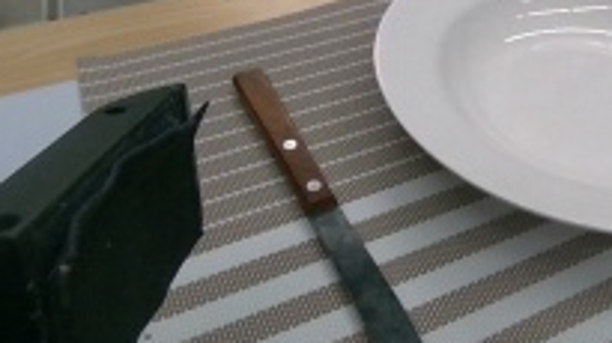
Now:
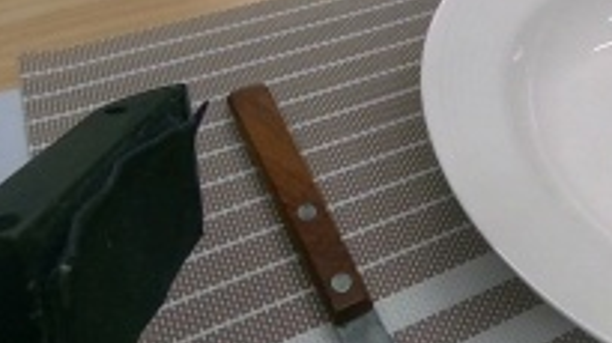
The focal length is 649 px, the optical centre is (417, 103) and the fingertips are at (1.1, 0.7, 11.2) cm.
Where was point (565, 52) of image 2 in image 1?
[486, 41]
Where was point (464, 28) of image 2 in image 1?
[406, 26]
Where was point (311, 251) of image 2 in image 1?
[292, 168]
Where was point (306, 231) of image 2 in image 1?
[289, 156]
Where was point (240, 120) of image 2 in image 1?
[242, 93]
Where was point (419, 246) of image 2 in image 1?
[377, 170]
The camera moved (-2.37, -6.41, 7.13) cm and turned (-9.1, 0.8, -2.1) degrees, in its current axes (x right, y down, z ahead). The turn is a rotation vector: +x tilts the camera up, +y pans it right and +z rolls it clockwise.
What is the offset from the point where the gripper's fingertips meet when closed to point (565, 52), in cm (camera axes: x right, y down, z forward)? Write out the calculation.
Same point in image 1: (486, 41)
Lens distortion: small
Without the rotation = (486, 41) rotated by (9.1, -0.8, 2.1) degrees = (483, -63)
Parallax in y = -63 − 52 = -115 px
Pixels from centre = -63 − 103 = -166 px
Depth = (focal length × move down − pixels from centre × move ahead) ÷ parallax = (649 × (-6.41) − (-166) × 7.13) ÷ (-115) = (-4160.09 − (-1183.58)) ÷ (-115) = -2976.51 ÷ (-115) = 25.9 cm
Right of the camera = (x − centre x) × depth ÷ focal length = (565 − 417) × 25.9 ÷ 649 = 5.9 cm
Down from the camera = (y − centre y) × depth ÷ focal length = (52 − 103) × 25.9 ÷ 649 = -2.0 cm
From the fingertips = (right, down, depth) − fingertips = (5.9, -2.0, 25.9) − (1.1, 0.7, 11.2) = (4.8, -2.7, 14.7) cm
If I closed now, would that point be between the fingertips? no
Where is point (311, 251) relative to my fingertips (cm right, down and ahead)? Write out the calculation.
Same point in image 1: (292, 168)
Lens distortion: small
Without the rotation = (292, 168) rotated by (9.1, -0.8, 2.1) degrees = (283, 60)
Parallax in y = 60 − 251 = -191 px
Pixels from centre = 60 − 103 = -43 px
Depth = (focal length × move down − pixels from centre × move ahead) ÷ parallax = (649 × (-6.41) − (-43) × 7.13) ÷ (-191) = (-4160.09 − (-306.59)) ÷ (-191) = -3853.5 ÷ (-191) = 20.2 cm
Right of the camera = (x − centre x) × depth ÷ focal length = (311 − 417) × 20.2 ÷ 649 = -3.3 cm
Down from the camera = (y − centre y) × depth ÷ focal length = (251 − 103) × 20.2 ÷ 649 = 4.6 cm
From the fingertips = (right, down, depth) − fingertips = (-3.3, 4.6, 20.2) − (1.1, 0.7, 11.2) = (-4.4, 3.9, 9.0) cm
If I closed now, would that point be between the fingertips? no
